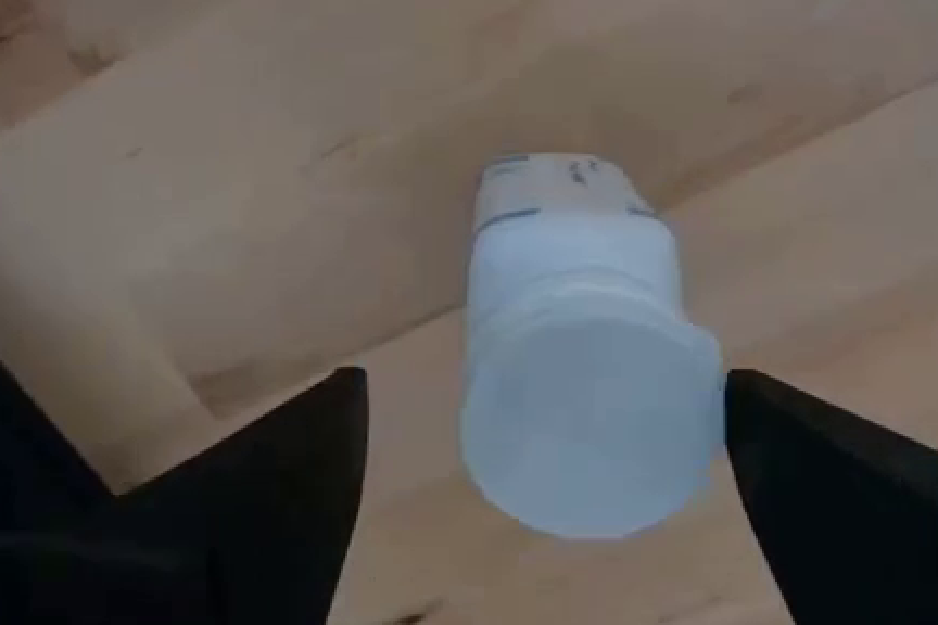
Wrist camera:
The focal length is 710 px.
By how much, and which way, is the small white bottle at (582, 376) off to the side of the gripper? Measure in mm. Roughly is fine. right 3
